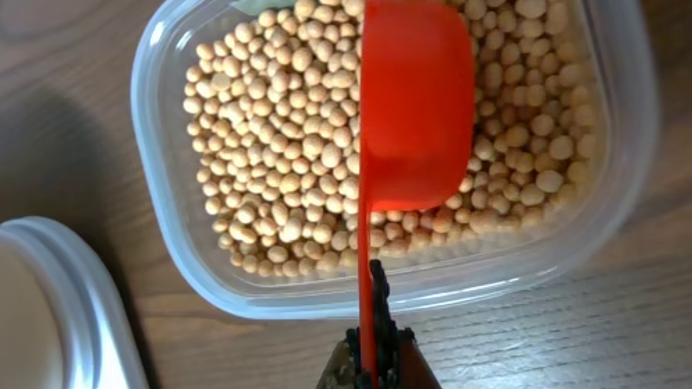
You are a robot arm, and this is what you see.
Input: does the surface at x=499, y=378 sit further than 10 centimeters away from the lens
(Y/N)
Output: Y
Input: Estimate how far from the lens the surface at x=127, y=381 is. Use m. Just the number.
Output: 0.278
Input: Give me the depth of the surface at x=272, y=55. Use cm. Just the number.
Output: 16.5
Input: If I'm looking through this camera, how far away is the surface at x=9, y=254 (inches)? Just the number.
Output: 10.4
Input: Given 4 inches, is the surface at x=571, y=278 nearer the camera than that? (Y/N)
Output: N
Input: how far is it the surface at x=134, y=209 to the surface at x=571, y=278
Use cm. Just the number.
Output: 24.9
